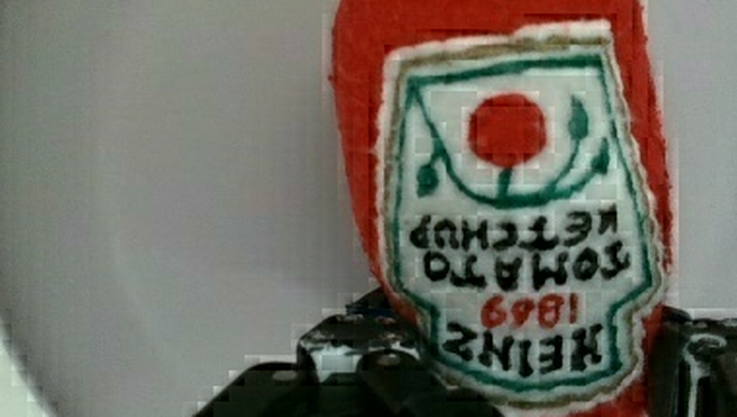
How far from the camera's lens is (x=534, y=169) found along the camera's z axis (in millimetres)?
122

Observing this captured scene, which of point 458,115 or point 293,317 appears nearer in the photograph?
point 458,115

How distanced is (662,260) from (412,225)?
0.05 m

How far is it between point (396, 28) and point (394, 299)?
57 mm

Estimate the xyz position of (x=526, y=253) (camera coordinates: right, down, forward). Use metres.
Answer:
(0.033, 0.009, 0.123)

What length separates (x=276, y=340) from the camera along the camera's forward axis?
18.0 cm

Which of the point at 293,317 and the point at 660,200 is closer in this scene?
the point at 660,200

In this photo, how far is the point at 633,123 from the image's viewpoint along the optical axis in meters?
0.12

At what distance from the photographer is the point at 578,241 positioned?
12.3 cm

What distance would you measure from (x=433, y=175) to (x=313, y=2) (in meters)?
0.08

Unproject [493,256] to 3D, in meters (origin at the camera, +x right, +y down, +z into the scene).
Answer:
(0.026, 0.010, 0.123)

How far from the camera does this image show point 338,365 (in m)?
0.12

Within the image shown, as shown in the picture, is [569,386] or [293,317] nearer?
[569,386]

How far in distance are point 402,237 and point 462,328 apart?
2.3 cm

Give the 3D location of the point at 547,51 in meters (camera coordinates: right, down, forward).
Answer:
(0.036, -0.032, 0.120)

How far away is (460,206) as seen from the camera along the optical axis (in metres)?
0.12

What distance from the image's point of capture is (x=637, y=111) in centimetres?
12.4

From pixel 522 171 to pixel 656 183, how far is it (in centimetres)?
3.0

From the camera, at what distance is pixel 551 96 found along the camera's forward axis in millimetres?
120

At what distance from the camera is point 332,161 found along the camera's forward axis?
0.576 ft

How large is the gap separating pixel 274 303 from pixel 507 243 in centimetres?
8.3
